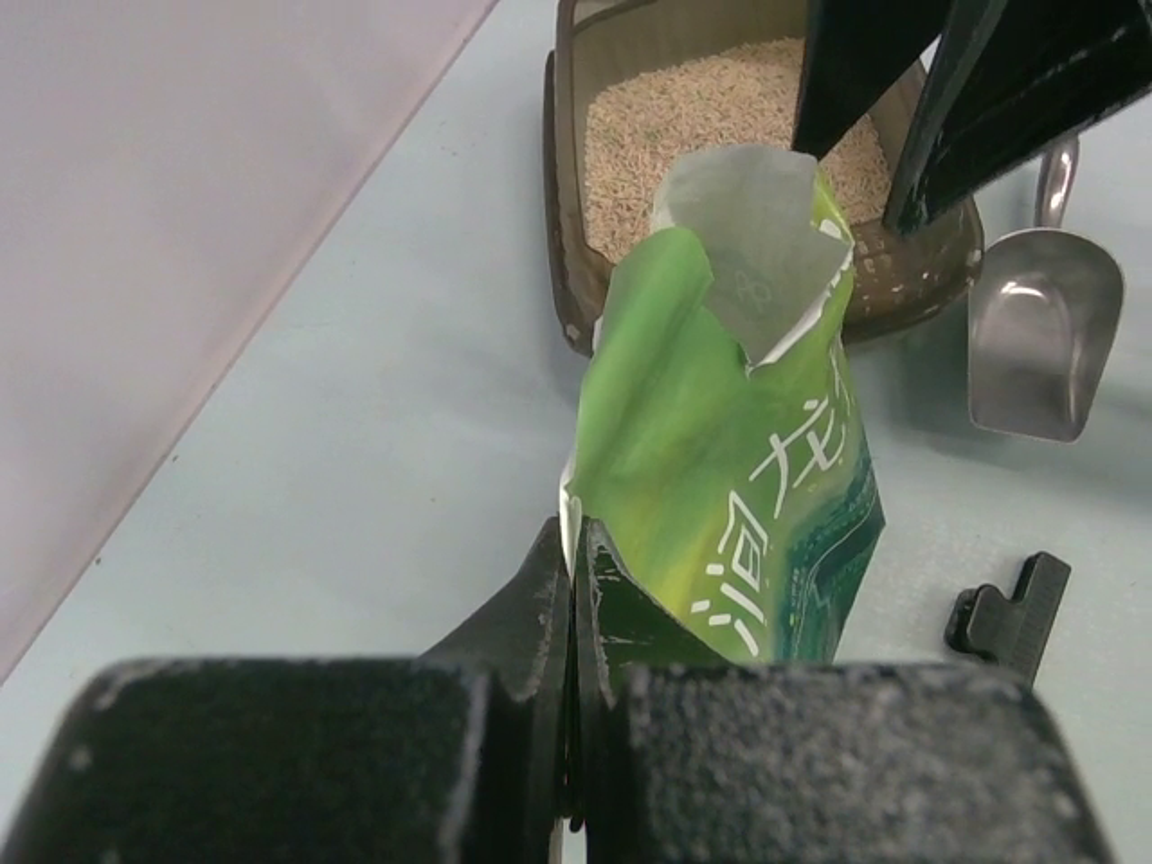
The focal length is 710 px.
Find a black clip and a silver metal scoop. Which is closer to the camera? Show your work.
Black clip: pixel (1005, 630), depth ≈ 35.9 cm
Silver metal scoop: pixel (1046, 301), depth ≈ 44.0 cm
Comparison: 35.9 < 44.0
Closer to the camera: black clip
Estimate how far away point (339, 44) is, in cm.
58.9
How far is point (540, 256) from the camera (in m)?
0.558
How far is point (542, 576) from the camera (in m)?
0.110
